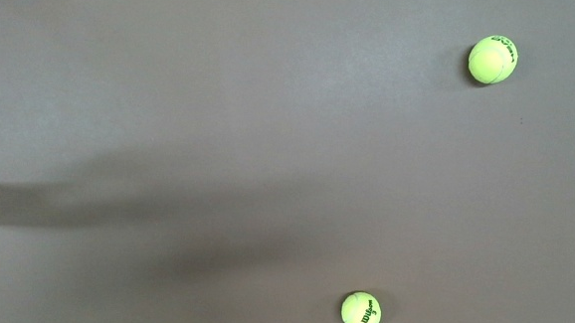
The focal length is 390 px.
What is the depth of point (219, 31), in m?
0.60
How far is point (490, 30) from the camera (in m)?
0.59
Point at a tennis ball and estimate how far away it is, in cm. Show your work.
Pixel: (492, 59)
Endpoints: (477, 43), (508, 75)
Size in the image = sqrt((508 - 477)^2 + (75 - 43)^2) = 45 px
Real size: about 6.5 cm
Distance = focal length * real size / size in the image = 390 * 6.5 / 45 = 56.3 cm
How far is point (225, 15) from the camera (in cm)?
59.1
